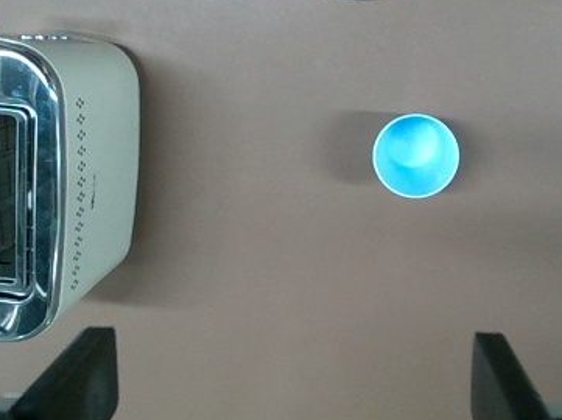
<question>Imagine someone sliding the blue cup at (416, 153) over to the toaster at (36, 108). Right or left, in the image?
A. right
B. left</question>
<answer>B</answer>
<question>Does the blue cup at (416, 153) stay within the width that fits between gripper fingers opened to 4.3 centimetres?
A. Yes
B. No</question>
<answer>B</answer>
